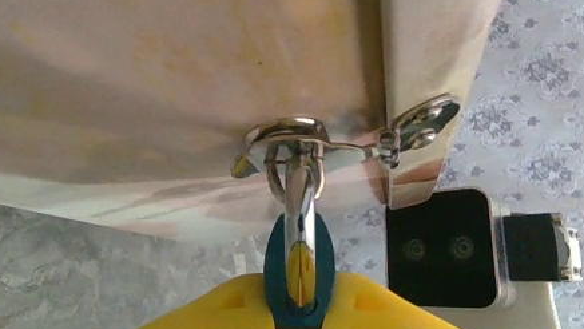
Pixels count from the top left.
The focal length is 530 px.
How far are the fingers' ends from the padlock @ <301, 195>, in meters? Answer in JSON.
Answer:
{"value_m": 0.025}
